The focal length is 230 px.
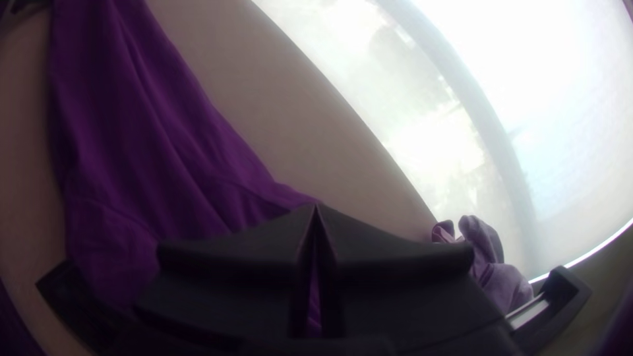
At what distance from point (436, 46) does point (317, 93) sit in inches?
9.93

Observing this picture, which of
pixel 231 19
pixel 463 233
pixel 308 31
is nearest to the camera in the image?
pixel 463 233

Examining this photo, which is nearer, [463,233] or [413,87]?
[463,233]

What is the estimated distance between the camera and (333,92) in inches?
13.35

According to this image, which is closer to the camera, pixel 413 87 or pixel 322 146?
pixel 322 146

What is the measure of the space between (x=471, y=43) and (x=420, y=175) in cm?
29.4

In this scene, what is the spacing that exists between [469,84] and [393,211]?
28.4 centimetres

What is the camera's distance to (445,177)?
0.444m

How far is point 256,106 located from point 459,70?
14.34 inches

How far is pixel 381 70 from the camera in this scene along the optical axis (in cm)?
42.0

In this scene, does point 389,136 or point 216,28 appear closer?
point 216,28

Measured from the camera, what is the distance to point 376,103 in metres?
0.452

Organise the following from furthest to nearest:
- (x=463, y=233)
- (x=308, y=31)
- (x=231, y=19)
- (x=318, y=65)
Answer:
(x=308, y=31)
(x=318, y=65)
(x=231, y=19)
(x=463, y=233)

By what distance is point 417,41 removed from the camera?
361mm

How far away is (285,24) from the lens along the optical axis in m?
0.362

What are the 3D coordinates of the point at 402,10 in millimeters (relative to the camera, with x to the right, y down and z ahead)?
(161, -265, 346)

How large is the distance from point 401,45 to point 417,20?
0.062 m

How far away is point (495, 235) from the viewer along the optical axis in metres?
0.204

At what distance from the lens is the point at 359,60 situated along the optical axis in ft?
1.416

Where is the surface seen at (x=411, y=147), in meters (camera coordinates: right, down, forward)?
(0.201, -0.008, 0.453)

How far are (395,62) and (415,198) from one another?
257 millimetres

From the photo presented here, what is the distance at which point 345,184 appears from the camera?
263 millimetres

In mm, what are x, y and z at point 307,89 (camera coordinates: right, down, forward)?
(-13, -84, 304)
